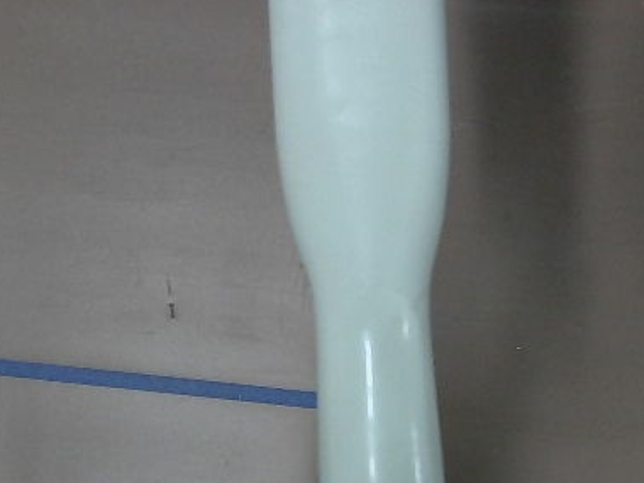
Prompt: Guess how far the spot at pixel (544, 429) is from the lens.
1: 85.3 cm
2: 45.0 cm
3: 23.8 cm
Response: 2

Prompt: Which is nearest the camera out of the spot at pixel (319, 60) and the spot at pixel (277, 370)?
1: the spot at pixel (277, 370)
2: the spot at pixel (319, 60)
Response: 2

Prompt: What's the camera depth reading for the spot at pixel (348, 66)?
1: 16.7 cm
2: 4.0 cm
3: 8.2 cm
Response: 1

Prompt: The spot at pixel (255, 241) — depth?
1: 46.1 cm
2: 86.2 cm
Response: 1

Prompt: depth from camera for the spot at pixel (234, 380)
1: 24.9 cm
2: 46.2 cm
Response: 2

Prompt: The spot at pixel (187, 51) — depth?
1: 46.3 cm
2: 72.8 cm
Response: 1

